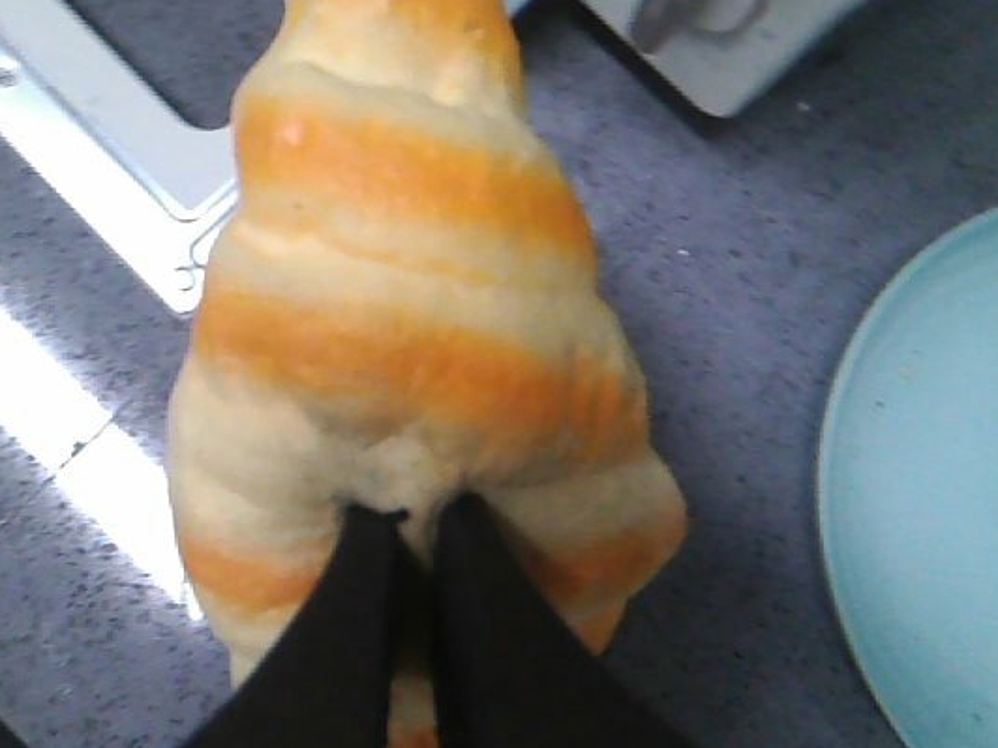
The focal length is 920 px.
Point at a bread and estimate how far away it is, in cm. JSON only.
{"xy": [408, 342], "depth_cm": 11.2}
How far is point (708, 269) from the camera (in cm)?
30.8
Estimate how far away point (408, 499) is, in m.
0.11
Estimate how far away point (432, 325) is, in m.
0.11
